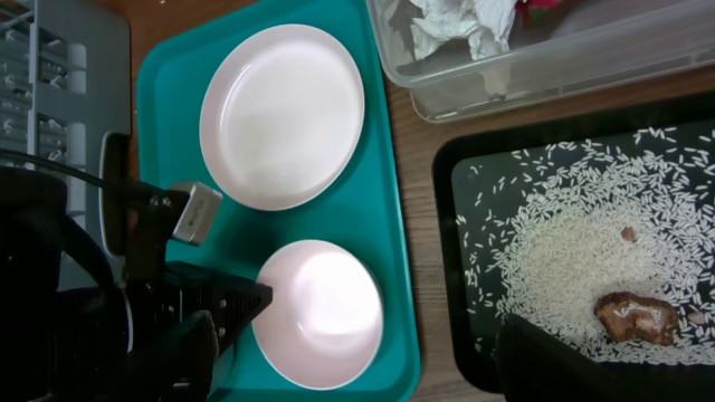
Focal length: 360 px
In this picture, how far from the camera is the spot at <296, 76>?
36.9 cm
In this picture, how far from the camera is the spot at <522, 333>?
8.0 cm
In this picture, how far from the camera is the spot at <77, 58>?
41.3 cm
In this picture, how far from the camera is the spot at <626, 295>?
25.0 cm
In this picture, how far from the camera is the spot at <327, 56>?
35.4 cm
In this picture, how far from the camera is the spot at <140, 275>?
24.2 cm
